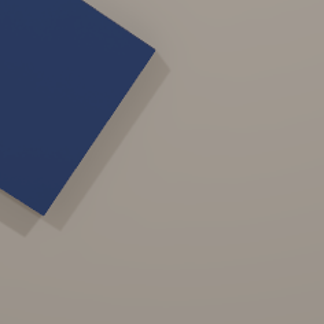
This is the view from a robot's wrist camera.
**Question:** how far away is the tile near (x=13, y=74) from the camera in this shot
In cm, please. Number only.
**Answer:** 16.9

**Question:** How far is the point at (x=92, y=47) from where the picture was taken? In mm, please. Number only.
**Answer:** 168

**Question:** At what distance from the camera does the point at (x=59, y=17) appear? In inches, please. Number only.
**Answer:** 6.5

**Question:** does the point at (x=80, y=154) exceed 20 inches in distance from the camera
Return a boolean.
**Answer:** False

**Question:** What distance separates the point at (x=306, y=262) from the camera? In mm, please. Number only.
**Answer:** 188

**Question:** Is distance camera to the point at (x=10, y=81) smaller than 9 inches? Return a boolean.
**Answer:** True

